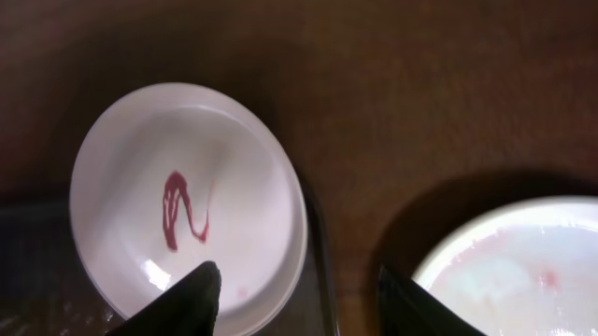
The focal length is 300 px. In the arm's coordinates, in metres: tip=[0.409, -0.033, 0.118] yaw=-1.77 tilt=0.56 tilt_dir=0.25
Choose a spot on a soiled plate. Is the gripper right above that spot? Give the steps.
Soiled plate: pixel (188, 200)
Going straight down, the gripper lands at: (343, 227)
Error right in the picture ≈ -0.116 m
Error up in the picture ≈ 0.018 m
Picture right, in the arm's axes = (cos(yaw), sin(yaw)) = (cos(-1.77), sin(-1.77)) = (-0.198, -0.980)
Picture up, in the arm's axes = (-sin(yaw), cos(yaw)) = (0.980, -0.198)
Move = error right * picture right + error up * picture up = -0.116 * (-0.198, -0.980) + 0.018 * (0.980, -0.198) = (0.041, 0.110) m
Target = tip + move = (0.409, -0.033) + (0.041, 0.110) = (0.450, 0.077) m
Length of the move = sqrt(0.041^2 + 0.110^2) = 0.117 m
Lined up (within 0.02 m)? 0.117 >= 0.02, so no
